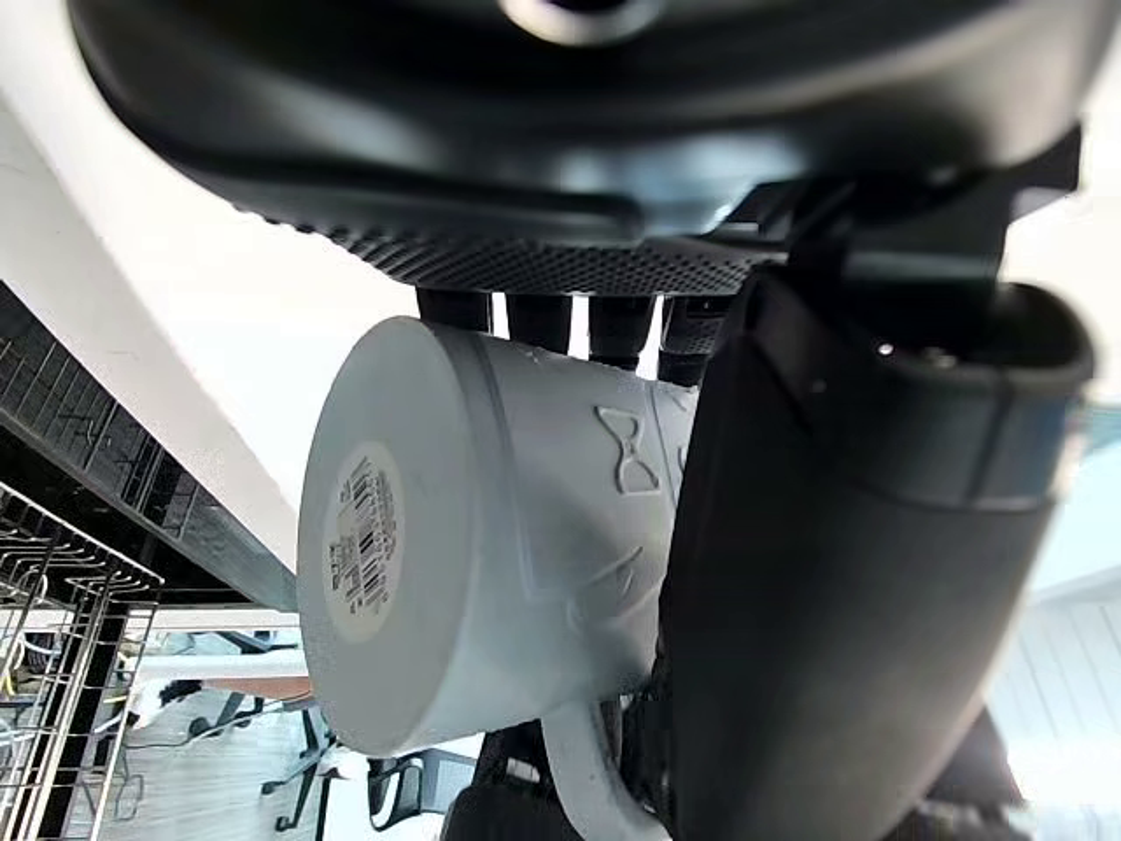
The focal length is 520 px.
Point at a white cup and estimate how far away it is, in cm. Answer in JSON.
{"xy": [473, 526], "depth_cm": 7.0}
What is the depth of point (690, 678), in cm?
6.1
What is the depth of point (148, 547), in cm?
51.5
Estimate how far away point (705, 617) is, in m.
0.059
